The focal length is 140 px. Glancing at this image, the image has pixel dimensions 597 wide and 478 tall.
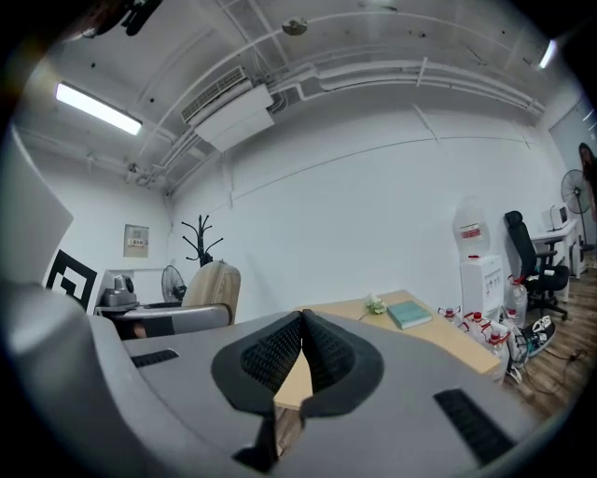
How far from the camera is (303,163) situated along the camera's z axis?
1628mm

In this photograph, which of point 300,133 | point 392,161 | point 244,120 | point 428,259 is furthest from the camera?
point 300,133

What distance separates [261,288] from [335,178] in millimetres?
1530

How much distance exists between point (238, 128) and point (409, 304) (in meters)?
2.598

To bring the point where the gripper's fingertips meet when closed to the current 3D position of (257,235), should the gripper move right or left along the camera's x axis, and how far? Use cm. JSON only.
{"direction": "left", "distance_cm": 50.5}

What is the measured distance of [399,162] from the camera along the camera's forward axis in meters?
1.251

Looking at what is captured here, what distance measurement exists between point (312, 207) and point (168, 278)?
8.342 feet

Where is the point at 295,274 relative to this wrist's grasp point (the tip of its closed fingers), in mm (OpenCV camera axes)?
(-33, 312, 1418)

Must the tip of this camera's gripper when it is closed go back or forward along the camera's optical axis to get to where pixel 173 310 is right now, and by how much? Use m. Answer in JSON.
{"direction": "back", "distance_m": 0.020}

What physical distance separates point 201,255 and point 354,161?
1.884 m

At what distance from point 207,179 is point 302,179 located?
1.905 meters

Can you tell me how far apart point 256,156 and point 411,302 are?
2.466m

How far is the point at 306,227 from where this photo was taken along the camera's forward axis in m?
1.534

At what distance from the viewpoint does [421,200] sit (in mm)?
1151

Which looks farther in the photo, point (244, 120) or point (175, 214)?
point (175, 214)

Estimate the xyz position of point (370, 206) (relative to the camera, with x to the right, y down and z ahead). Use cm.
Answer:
(72.0, -34.6, 132.4)

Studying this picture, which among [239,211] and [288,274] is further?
[239,211]

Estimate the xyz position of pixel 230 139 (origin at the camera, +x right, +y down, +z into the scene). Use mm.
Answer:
(-988, -1479, 1703)

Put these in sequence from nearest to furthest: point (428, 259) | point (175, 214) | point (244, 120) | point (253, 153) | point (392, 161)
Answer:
1. point (428, 259)
2. point (392, 161)
3. point (244, 120)
4. point (253, 153)
5. point (175, 214)

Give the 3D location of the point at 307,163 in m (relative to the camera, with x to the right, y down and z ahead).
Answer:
(0.102, -0.943, 1.612)

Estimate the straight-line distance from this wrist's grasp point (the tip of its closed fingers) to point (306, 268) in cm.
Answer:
140.3

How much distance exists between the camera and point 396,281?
1168 millimetres

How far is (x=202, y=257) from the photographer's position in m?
1.153

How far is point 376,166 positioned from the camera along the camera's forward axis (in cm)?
133.6

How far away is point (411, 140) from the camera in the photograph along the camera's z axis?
120.8cm

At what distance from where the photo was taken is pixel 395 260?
3.911 ft

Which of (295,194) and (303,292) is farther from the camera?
(295,194)
